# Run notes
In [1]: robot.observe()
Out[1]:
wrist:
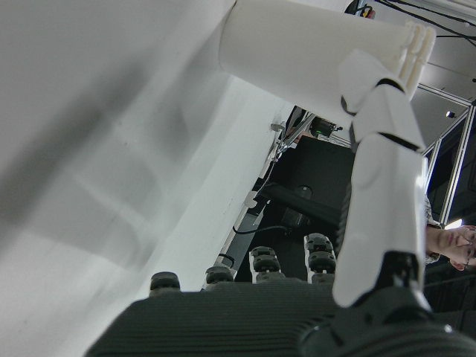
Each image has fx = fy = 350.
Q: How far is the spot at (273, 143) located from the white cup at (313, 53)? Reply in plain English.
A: The real-world distance between the spot at (273, 143) and the white cup at (313, 53) is approximately 453 mm.
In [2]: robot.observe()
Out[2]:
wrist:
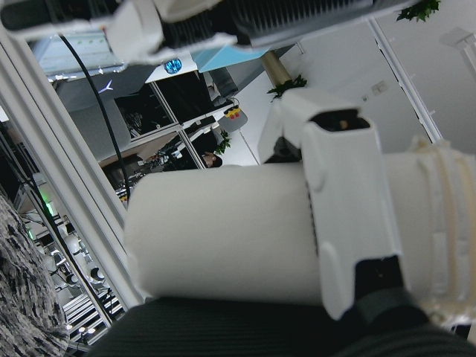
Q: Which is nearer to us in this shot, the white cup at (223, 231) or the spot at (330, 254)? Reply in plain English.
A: Checking the white cup at (223, 231) against the spot at (330, 254), the one with less depth is the spot at (330, 254).
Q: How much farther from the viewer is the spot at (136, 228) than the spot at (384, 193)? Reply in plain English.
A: The spot at (136, 228) is more remote from the camera than the spot at (384, 193) by 32 mm.
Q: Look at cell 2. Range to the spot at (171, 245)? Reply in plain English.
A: The spot at (171, 245) sits 119 mm from the camera.
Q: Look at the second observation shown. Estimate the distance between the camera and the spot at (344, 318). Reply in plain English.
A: From the look of it, the spot at (344, 318) is 92 mm from the camera.
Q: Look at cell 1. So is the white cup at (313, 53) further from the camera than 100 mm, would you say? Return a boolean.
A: True
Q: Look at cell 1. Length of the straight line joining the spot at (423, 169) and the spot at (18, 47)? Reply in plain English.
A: The spot at (423, 169) and the spot at (18, 47) sit about 120 mm from each other.
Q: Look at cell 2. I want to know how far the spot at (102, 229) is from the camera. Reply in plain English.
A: The image puts the spot at (102, 229) at a depth of 429 mm.
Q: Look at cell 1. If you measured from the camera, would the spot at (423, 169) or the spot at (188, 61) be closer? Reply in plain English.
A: Out of the spot at (423, 169) and the spot at (188, 61), closest to the camera is the spot at (423, 169).
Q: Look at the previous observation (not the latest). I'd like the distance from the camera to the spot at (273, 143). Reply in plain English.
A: Looking through the camera, the spot at (273, 143) is about 651 mm away.
